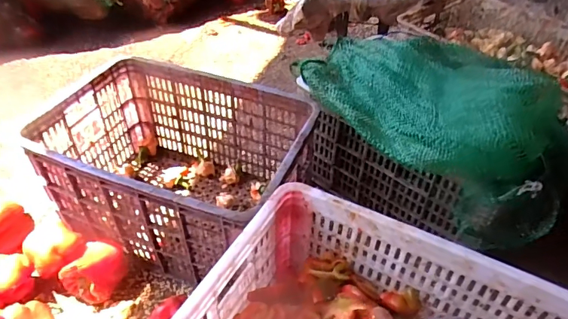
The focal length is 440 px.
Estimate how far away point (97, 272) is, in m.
0.838
